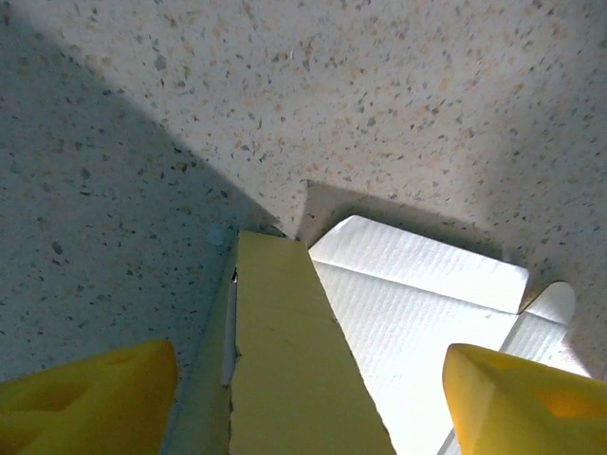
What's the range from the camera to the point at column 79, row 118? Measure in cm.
13.6cm.
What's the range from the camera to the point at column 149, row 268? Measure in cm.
16.0cm.
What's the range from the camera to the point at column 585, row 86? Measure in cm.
16.9cm.
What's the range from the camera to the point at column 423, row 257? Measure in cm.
18.2cm.
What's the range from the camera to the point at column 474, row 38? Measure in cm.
15.2cm.
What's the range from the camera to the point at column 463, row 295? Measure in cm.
19.5cm.
